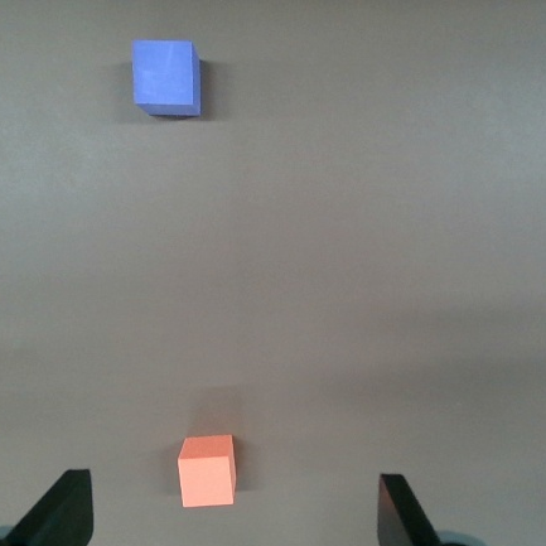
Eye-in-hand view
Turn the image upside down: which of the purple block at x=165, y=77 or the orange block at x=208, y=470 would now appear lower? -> the purple block
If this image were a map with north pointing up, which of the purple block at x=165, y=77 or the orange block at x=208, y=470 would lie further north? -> the purple block
